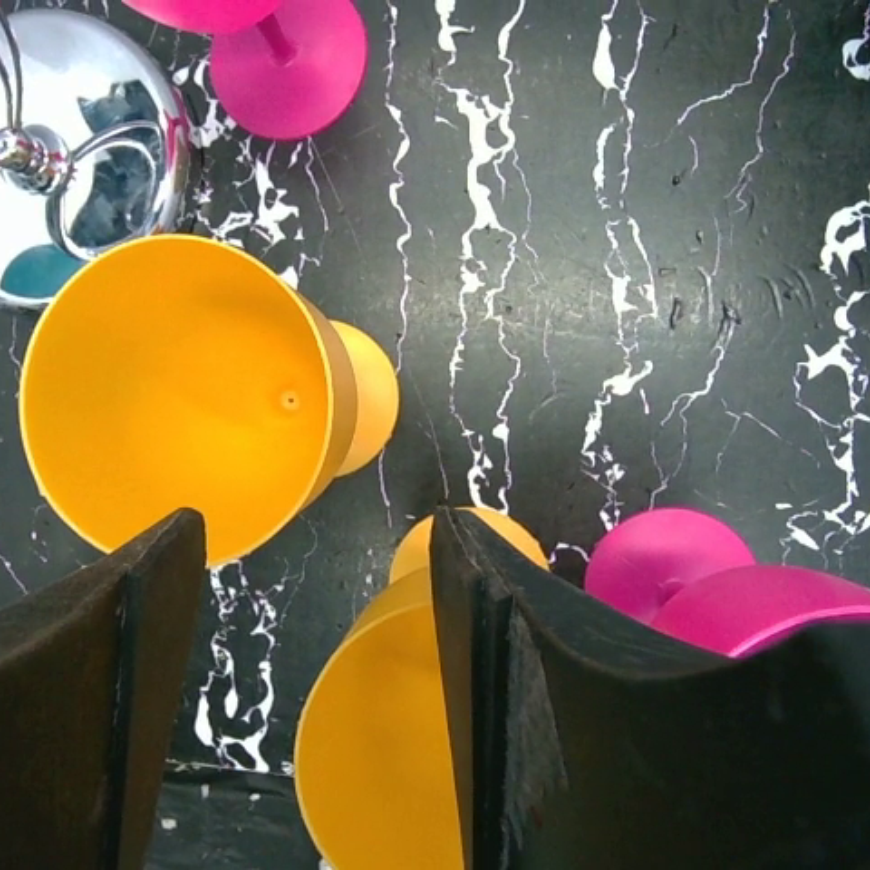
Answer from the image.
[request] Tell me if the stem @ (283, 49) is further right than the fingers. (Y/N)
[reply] N.
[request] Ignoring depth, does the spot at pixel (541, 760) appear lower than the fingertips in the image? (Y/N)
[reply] Y.
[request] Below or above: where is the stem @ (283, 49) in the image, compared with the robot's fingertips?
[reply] Above.
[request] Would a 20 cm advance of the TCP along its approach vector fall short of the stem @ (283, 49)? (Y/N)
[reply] Y.
